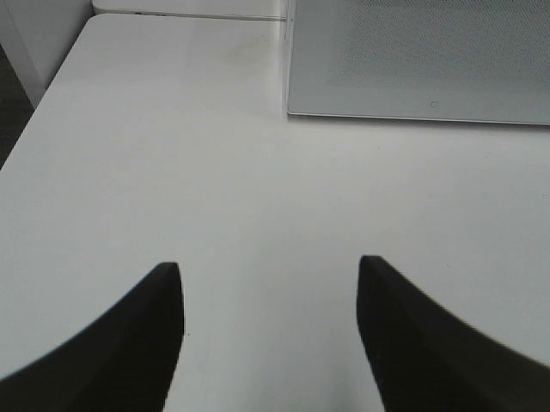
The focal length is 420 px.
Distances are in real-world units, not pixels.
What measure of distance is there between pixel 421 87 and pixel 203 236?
302mm

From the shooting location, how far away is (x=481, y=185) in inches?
18.89

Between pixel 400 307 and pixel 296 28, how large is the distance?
39.9 centimetres

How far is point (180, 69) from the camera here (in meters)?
0.611

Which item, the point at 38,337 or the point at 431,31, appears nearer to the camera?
the point at 38,337

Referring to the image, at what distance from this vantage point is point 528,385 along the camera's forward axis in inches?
2.41

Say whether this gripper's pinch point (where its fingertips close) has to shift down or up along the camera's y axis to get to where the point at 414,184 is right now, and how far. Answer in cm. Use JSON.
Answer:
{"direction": "up", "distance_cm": 3.4}

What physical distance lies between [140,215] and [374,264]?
1.195 ft

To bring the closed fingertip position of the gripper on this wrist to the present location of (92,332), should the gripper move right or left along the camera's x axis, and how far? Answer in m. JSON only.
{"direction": "left", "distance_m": 0.035}

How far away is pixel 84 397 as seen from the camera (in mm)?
62

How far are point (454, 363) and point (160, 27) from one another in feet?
2.330

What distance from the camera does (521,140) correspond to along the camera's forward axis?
53.1 cm

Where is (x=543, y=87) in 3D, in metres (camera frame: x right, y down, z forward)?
(0.309, -0.114, 0.490)

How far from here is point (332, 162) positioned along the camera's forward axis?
49.7 centimetres

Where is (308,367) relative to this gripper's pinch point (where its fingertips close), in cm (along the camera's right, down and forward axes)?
(2.8, 11.4, 22.3)

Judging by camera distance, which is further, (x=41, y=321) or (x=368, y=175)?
(x=368, y=175)

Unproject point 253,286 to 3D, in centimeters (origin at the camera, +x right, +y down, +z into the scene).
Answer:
(-1.8, 9.1, 39.0)

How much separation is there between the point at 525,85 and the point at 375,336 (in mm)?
488

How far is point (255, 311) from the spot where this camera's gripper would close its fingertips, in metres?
0.265

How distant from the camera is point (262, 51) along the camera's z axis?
649mm

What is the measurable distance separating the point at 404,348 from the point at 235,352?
28.8 centimetres

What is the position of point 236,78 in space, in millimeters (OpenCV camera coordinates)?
(-52, -154, 601)

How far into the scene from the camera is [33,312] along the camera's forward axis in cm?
36.7

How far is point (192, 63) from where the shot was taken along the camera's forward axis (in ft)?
2.038

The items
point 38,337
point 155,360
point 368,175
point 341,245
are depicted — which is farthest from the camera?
point 368,175

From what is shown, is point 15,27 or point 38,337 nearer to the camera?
point 38,337

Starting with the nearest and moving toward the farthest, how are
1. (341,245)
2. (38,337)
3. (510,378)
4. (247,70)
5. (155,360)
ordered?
(510,378)
(155,360)
(38,337)
(341,245)
(247,70)
